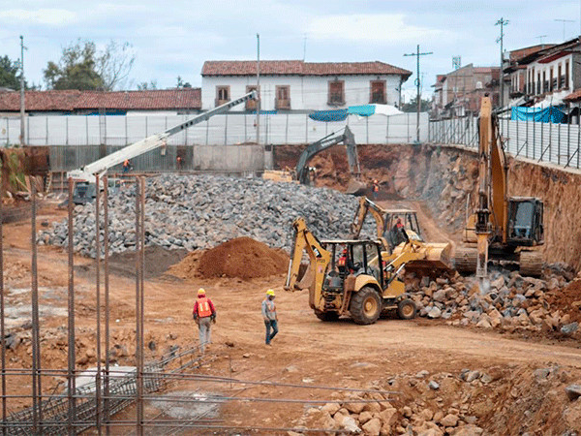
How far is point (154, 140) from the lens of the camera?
46.2 meters

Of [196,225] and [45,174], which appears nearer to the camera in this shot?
[196,225]

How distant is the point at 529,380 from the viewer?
14489mm

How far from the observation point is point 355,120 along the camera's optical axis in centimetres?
5916

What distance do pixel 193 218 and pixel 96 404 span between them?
77.8ft

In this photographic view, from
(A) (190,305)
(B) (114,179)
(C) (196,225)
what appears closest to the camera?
(A) (190,305)

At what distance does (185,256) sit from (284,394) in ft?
54.9

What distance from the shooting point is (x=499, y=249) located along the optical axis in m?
23.8

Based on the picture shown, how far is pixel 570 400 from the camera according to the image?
1277 centimetres

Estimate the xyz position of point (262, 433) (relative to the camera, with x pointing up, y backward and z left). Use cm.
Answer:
(-321, -1387, 41)

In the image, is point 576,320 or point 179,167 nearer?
point 576,320

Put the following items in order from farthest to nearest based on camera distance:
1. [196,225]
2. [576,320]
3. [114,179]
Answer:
[114,179]
[196,225]
[576,320]

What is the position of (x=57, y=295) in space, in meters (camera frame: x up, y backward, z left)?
(-2.13, -25.25, 6.36)

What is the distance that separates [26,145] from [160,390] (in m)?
44.6

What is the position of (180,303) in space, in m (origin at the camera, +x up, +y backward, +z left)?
(-2.35, -25.47, 3.02)

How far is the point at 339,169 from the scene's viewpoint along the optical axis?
5646cm

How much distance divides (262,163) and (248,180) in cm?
1287

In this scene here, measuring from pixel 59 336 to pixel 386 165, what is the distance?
1611 inches

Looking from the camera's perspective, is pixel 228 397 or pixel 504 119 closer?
pixel 228 397

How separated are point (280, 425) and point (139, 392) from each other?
9.16 feet

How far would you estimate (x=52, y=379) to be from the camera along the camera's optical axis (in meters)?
16.9

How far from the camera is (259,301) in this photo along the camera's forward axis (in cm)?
2575

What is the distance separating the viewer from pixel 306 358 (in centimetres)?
1802
